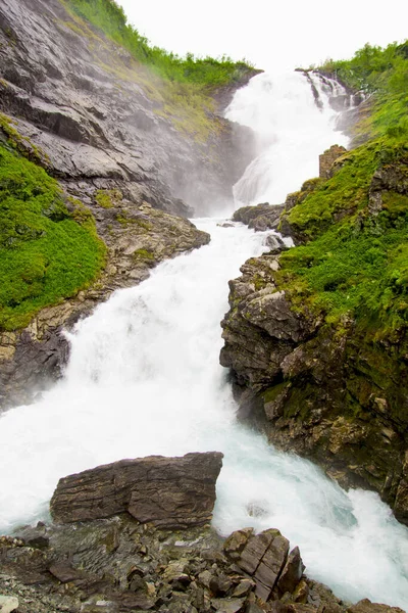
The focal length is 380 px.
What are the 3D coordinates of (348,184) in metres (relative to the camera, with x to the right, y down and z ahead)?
(6.76, -5.71, 17.98)

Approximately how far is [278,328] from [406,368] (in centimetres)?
423

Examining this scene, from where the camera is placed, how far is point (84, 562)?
27.3 ft

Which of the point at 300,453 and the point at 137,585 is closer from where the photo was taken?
the point at 137,585

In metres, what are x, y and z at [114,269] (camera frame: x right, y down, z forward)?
(-5.23, -2.18, 22.48)

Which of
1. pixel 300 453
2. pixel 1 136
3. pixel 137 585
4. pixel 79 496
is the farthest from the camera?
pixel 1 136

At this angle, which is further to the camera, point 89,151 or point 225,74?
point 225,74

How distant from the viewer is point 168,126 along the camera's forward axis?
44.2m

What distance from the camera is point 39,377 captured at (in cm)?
1664

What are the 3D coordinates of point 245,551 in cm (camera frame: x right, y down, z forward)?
(90, 534, 838)

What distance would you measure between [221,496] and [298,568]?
9.57ft

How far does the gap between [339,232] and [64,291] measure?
532 inches

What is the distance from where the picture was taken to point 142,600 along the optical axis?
7.24 metres

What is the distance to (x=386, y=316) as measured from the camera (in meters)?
11.0

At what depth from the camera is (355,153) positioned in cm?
1977

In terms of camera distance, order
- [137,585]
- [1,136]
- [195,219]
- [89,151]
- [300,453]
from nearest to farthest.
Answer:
[137,585], [300,453], [1,136], [89,151], [195,219]

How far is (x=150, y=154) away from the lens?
3756 cm

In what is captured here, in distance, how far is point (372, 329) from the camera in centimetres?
1130

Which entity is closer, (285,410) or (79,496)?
(79,496)

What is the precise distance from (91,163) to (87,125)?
16.2ft

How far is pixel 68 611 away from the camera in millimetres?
6980

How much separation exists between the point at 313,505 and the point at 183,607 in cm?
472

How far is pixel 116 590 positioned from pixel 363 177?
59.0ft
